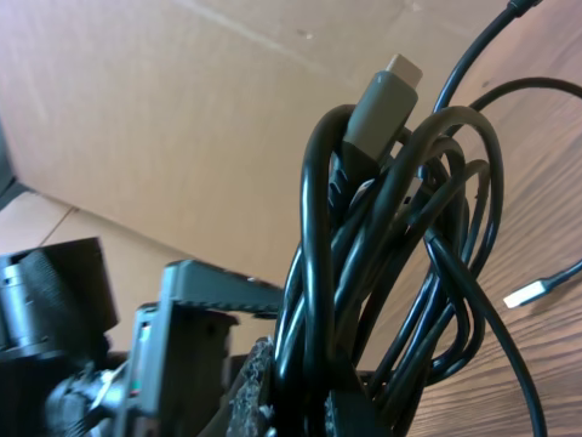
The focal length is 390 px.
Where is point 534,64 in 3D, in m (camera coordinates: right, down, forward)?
(0.247, -0.156, 0.383)

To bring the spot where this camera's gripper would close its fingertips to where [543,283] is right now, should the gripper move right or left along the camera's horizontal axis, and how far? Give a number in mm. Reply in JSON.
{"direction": "right", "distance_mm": 172}

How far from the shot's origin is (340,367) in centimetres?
7.7

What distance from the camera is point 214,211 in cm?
92.0

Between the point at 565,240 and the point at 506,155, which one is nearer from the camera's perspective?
the point at 565,240

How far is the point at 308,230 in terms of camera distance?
0.273ft

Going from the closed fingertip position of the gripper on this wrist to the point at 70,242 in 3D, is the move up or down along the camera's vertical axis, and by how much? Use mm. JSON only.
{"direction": "up", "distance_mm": 21}

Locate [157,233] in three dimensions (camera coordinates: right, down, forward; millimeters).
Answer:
(-351, 40, 1057)

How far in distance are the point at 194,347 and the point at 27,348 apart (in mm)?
101

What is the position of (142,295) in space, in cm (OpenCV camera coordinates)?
(-37.6, 19.6, 102.1)

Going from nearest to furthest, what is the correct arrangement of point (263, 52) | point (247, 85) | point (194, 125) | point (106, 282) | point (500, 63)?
1. point (106, 282)
2. point (500, 63)
3. point (263, 52)
4. point (247, 85)
5. point (194, 125)

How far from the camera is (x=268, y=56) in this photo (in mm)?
600

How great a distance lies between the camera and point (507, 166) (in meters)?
0.364

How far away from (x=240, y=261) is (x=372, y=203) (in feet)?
3.195

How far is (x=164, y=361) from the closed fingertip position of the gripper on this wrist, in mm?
107

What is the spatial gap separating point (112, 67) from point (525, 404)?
0.746 m

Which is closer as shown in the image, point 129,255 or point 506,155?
point 506,155

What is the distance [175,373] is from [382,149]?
5.67 inches

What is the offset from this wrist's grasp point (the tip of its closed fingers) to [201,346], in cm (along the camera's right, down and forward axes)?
(-5.0, 3.0, 10.5)

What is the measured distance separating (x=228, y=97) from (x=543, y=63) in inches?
18.50

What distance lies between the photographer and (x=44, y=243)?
3.469ft

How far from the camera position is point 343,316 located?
0.290 feet

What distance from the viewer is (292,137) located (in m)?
0.703

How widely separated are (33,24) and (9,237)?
2.026 feet

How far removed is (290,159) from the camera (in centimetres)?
74.1

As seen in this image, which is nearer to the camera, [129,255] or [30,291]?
[30,291]

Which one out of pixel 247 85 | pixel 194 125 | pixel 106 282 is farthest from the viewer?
pixel 194 125
